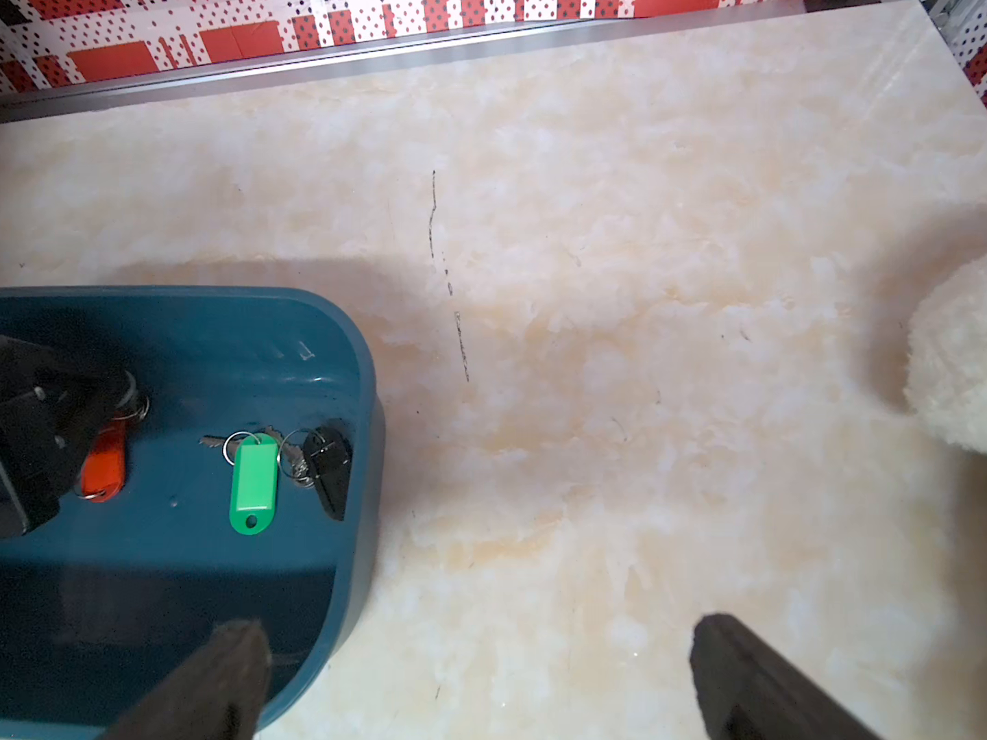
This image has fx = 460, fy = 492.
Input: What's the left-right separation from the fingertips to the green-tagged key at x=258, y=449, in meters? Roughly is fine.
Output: 0.12 meters left.
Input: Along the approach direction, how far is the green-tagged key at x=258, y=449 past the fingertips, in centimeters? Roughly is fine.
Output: 14 centimeters.
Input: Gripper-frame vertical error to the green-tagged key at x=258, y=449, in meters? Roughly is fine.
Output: 0.05 meters down.
